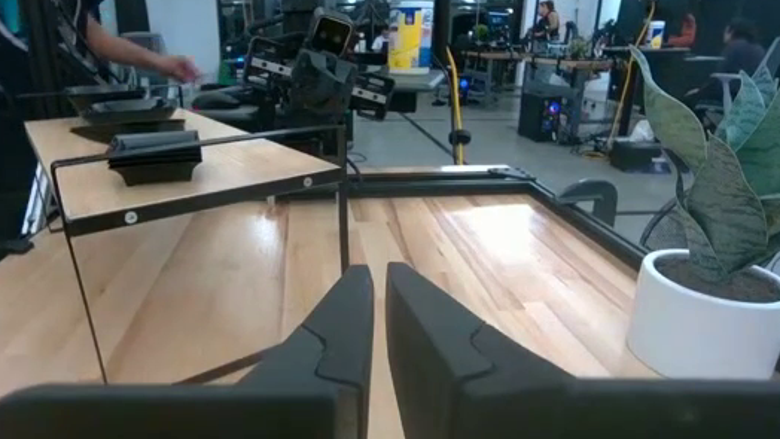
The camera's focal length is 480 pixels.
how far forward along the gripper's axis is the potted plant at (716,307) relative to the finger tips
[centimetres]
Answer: 18.9
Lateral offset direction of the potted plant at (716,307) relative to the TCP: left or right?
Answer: right
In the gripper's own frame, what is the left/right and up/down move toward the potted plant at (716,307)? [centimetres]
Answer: right by 25.4, down by 12.9
